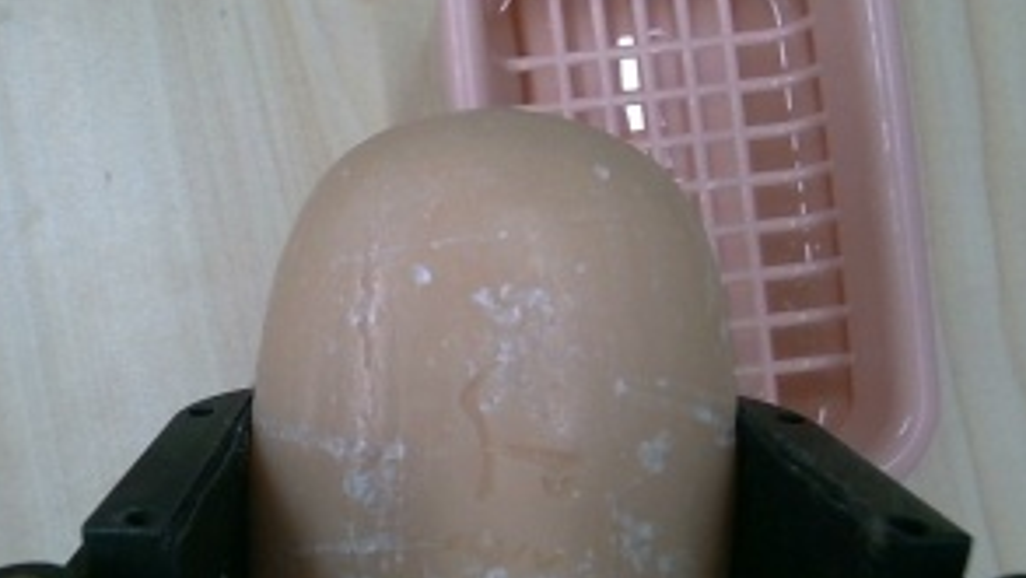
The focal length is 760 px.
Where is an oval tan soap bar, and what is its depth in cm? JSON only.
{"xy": [495, 457], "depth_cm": 7.2}
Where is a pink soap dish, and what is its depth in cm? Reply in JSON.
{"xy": [726, 61], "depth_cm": 15.6}
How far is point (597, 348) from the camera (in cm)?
7.3
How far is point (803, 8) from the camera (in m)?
0.149
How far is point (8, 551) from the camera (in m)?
0.175
